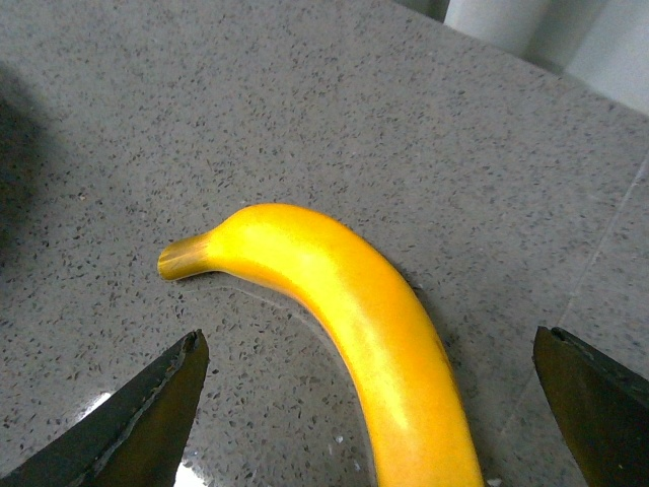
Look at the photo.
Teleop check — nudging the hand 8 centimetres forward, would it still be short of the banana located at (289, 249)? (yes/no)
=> no
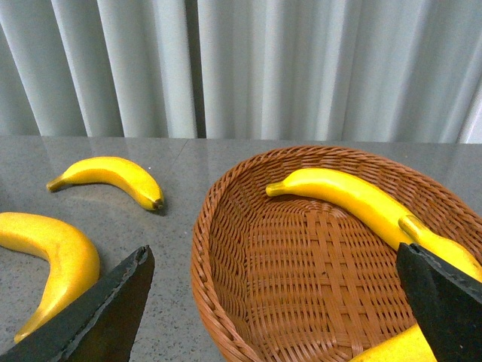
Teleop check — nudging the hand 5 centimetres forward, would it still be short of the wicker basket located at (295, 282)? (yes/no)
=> yes
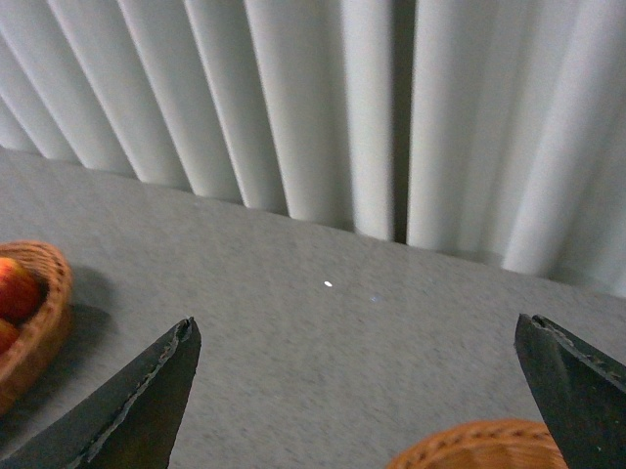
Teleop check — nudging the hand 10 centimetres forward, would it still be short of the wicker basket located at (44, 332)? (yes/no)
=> yes
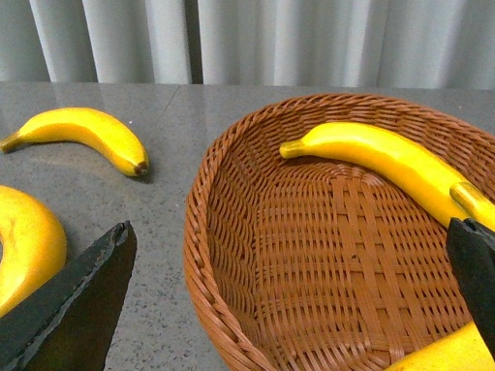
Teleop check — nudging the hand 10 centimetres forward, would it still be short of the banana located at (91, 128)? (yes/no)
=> yes
